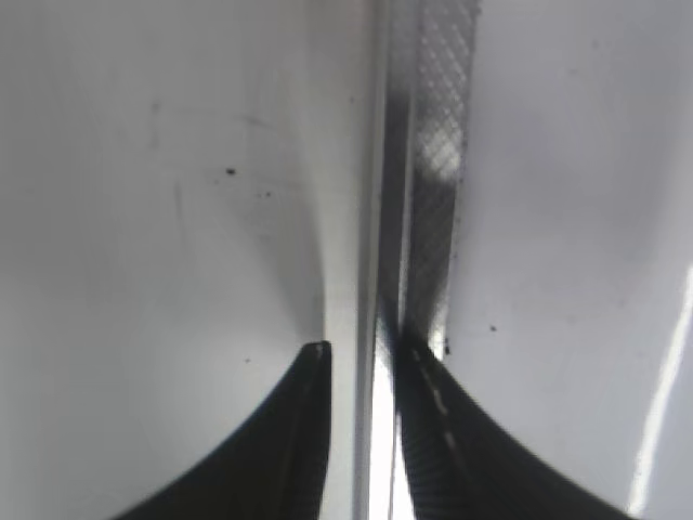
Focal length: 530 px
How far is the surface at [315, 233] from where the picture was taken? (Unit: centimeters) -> 10.6 centimeters.
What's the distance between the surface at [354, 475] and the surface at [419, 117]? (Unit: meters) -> 0.092 meters.
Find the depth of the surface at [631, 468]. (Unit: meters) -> 0.132 meters.
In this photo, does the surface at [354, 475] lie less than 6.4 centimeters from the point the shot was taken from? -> No.
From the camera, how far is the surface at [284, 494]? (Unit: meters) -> 0.065 meters.
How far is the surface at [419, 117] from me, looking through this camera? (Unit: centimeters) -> 9.8 centimeters.
